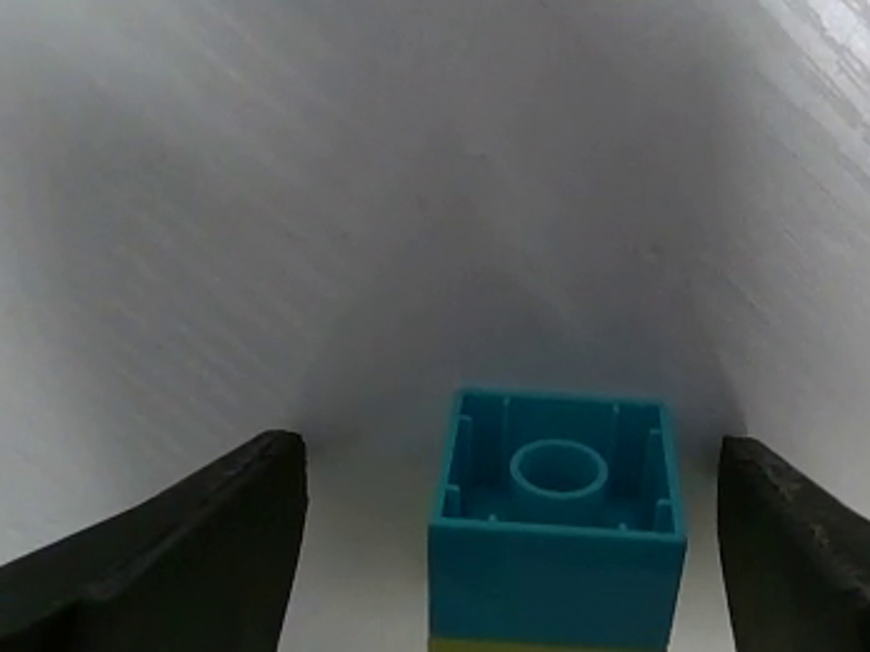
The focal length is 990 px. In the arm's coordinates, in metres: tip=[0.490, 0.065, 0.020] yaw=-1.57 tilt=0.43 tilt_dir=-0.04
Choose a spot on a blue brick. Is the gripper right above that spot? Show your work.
Blue brick: pixel (556, 543)
Where the gripper would land: (505, 457)
Offset right in the image ≈ 0.007 m
Offset up in the image ≈ 0.007 m, ignoring height (the point only appears below the landing spot because of the viewpoint)
Image right, in the arm's axes = (cos(yaw), sin(yaw)) = (cos(-1.57), sin(-1.57)) = (0.001, -1.000)
Image up, in the arm's axes = (-sin(yaw), cos(yaw)) = (1.000, 0.001)
Move = offset right × image right + offset up × image up = 0.007 × (0.001, -1.000) + 0.007 × (1.000, 0.001) = (0.007, -0.007) m
New position = tip + move = (0.490, 0.065) + (0.007, -0.007) = (0.497, 0.058) m
Distance to move = √(0.007² + (-0.007)²) = 0.010 m
Lined up (within 0.02 m)? 0.010 < 0.02, so yes
